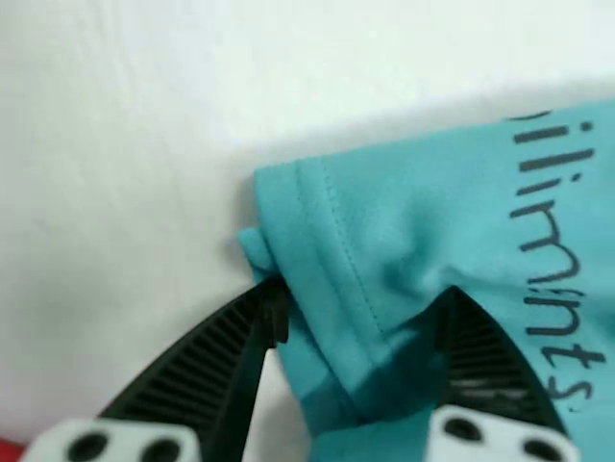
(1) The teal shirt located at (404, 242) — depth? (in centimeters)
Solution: 11.8 cm
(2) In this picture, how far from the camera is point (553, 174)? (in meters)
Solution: 0.113 m
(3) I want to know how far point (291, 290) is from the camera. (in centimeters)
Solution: 12.3 cm
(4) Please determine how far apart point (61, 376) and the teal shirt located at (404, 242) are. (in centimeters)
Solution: 11.6 cm
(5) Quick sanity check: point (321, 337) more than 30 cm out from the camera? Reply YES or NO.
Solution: NO
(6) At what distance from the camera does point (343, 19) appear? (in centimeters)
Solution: 11.2 cm
